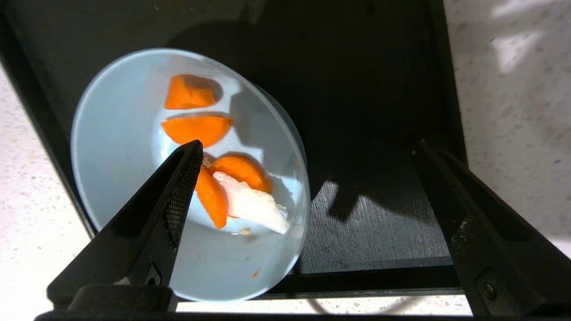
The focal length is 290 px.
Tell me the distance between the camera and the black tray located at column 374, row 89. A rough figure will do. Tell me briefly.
Looks like 141 millimetres.
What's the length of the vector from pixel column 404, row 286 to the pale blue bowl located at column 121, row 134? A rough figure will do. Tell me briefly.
Straight line: 172 millimetres.
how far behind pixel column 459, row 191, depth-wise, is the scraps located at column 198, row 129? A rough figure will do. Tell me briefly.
Roughly 61 millimetres farther from the camera.
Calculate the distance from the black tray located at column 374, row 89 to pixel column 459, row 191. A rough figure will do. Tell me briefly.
Roughly 71 millimetres.
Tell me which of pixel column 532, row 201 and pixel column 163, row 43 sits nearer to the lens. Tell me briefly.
Should be pixel column 532, row 201.
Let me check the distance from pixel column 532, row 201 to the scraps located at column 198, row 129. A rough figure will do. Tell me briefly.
Roughly 169 millimetres.
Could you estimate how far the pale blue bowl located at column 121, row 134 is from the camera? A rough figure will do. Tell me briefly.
146 millimetres.
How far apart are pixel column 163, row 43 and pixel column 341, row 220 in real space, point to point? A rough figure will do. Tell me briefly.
Around 146 millimetres.
